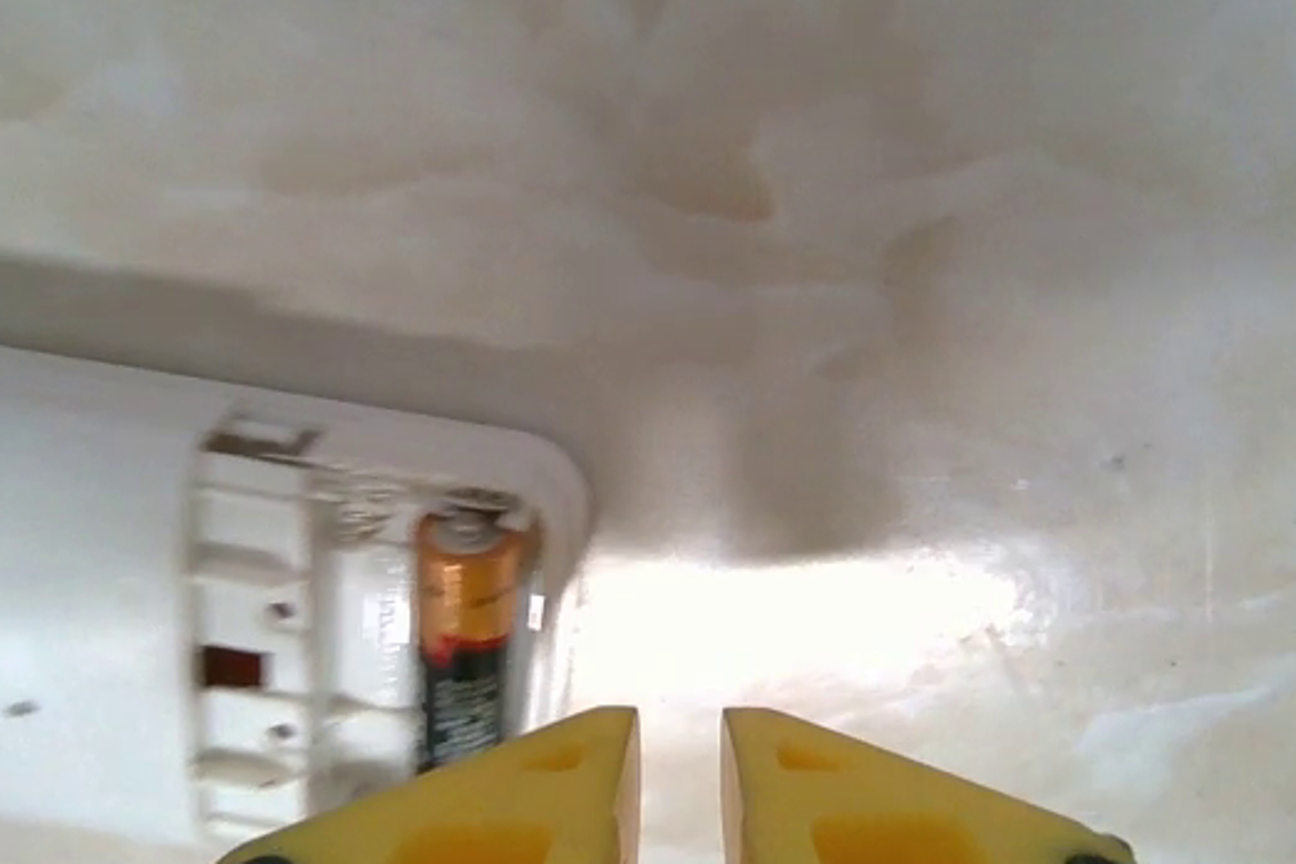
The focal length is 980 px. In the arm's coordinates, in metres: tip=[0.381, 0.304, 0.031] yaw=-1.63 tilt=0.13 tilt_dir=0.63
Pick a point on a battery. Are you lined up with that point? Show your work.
Battery: pixel (468, 559)
Spot straight below the gripper: (695, 631)
Error right in the picture ≈ -0.021 m
Error up in the picture ≈ 0.017 m
Picture right, in the arm's axes = (cos(yaw), sin(yaw)) = (cos(-1.63), sin(-1.63)) = (-0.059, -0.998)
Picture up, in the arm's axes = (-sin(yaw), cos(yaw)) = (0.998, -0.059)
Move = error right * picture right + error up * picture up = -0.021 * (-0.059, -0.998) + 0.017 * (0.998, -0.059) = (0.018, 0.020) m
Target = tip + move = (0.381, 0.304) + (0.018, 0.020) = (0.399, 0.324) m
Distance to move = sqrt(0.018^2 + 0.020^2) = 0.027 m
Lined up (within 0.02 m)? 0.027 >= 0.02, so no
